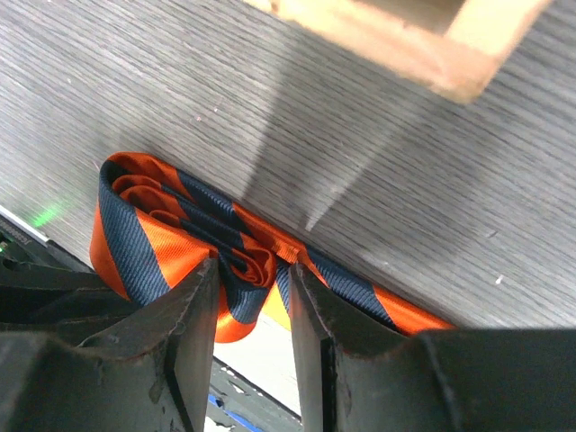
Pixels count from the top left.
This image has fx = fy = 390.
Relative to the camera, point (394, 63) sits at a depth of 4.6 cm.
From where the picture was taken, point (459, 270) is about 12.2 cm away.
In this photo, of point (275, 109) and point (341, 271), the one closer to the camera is point (275, 109).
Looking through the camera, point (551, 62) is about 8.2 cm away.
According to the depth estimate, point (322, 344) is 7.1 cm from the camera.
